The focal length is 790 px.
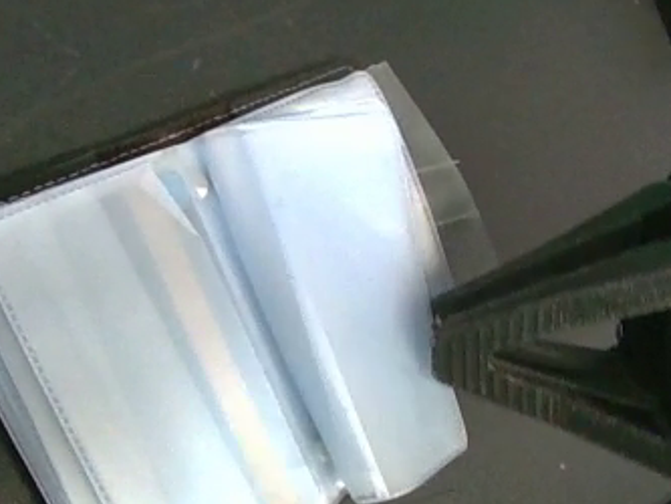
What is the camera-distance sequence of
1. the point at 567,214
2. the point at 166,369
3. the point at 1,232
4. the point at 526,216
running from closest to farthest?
the point at 1,232 < the point at 166,369 < the point at 526,216 < the point at 567,214

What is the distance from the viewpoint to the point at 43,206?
149 millimetres

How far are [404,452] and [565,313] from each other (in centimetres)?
5.3

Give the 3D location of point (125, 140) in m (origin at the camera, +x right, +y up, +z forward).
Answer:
(-0.048, 0.025, 0.181)

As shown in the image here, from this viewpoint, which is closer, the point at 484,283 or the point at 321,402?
the point at 321,402

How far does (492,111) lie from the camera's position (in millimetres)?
296

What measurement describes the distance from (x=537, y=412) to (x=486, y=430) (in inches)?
2.05

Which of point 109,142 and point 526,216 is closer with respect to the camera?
point 109,142

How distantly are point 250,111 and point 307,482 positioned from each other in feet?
0.312

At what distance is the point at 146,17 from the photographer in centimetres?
19.3

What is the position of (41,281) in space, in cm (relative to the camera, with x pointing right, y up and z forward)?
(-5.5, -0.5, 14.5)

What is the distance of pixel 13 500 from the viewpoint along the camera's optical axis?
5.55 inches

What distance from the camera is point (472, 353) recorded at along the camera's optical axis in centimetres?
20.3

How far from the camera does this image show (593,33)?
0.372 metres

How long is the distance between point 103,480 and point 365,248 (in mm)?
92

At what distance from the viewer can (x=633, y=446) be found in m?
0.199

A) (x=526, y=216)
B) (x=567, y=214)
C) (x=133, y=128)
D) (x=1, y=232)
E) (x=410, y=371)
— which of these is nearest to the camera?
(x=1, y=232)

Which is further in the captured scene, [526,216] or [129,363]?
[526,216]

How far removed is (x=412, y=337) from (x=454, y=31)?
0.129 m

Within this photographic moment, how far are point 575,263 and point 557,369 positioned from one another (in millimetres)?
29

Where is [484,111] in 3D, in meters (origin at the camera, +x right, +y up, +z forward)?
(0.053, 0.050, 0.293)

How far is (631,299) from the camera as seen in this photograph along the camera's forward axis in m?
0.187

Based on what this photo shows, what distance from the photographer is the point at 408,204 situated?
22.0cm
